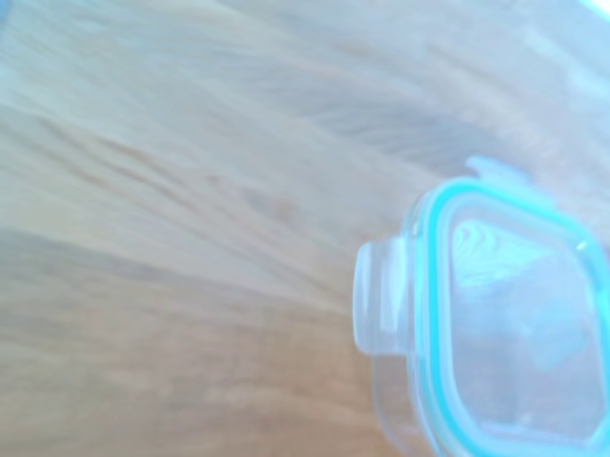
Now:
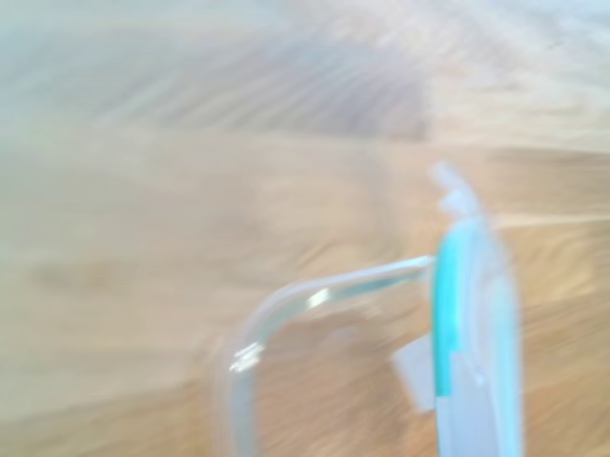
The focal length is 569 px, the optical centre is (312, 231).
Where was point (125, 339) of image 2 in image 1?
[293, 262]
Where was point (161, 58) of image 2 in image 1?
[351, 93]
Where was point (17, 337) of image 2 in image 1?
[227, 230]
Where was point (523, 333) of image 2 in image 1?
out of view
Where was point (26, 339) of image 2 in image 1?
[232, 234]
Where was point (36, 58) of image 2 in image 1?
[278, 69]
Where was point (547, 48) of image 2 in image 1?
out of view
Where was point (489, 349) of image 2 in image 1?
[587, 406]
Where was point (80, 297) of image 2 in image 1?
[271, 221]
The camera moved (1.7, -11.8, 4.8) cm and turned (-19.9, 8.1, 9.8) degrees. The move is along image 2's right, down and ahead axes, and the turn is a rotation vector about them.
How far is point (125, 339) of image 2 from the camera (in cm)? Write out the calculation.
Match in image 1: (293, 262)
Lens distortion: small
With the camera's turn undone = (293, 262) rotated by (19.9, -8.1, -9.8) degrees = (197, 69)
Parallax in y = 69 - 339 = -270 px
Pixels from centre = 69 - 231 = -162 px
Depth = (focal length * move down - pixels from centre * move ahead) / parallax = (569 * (-11.8) - (-162) * 4.8) / (-270) = (-6714.2 - (-777.6)) / (-270) = -5936.6 / (-270) = 22.0 cm
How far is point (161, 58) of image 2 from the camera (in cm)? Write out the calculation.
Match in image 1: (351, 93)
Lens distortion: small
With the camera's turn undone = (351, 93) rotated by (19.9, -8.1, -9.8) degrees = (222, -145)
Parallax in y = -145 - 58 = -203 px
Pixels from centre = -145 - 231 = -376 px
Depth = (focal length * move down - pixels from centre * move ahead) / parallax = (569 * (-11.8) - (-376) * 4.8) / (-203) = (-6714.2 - (-1804.8)) / (-203) = -4909.4 / (-203) = 24.2 cm
